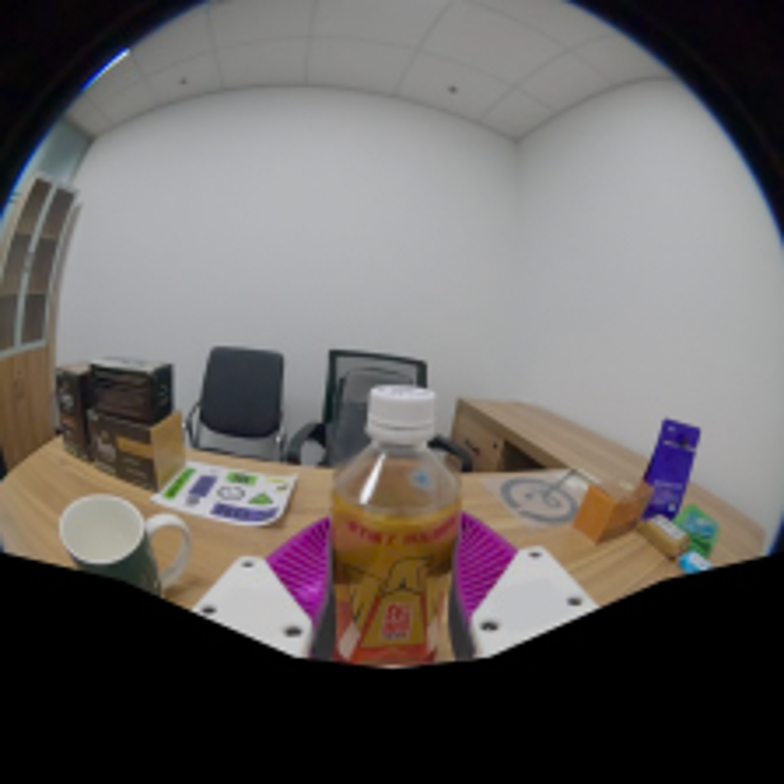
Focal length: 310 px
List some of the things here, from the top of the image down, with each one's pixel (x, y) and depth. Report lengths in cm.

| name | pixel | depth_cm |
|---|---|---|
| black office chair | [351, 379] | 112.9 |
| black office chair | [243, 390] | 122.6 |
| wooden cabinet | [477, 432] | 118.6 |
| sticker sheet | [225, 495] | 36.0 |
| orange box | [607, 512] | 33.6 |

